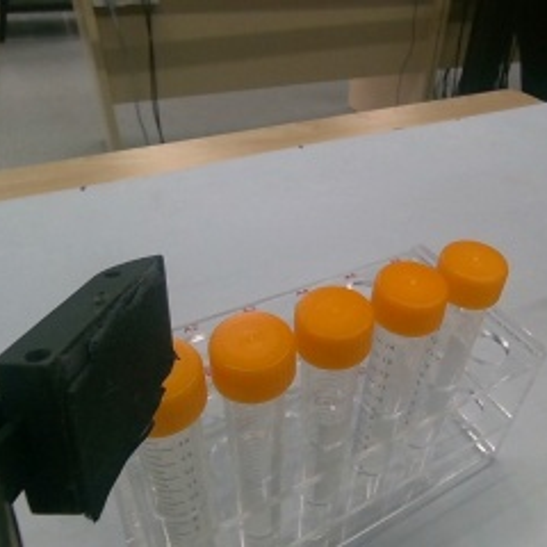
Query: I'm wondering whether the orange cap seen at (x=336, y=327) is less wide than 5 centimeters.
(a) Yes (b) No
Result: (a)
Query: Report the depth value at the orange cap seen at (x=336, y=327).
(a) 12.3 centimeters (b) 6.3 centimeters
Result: (a)
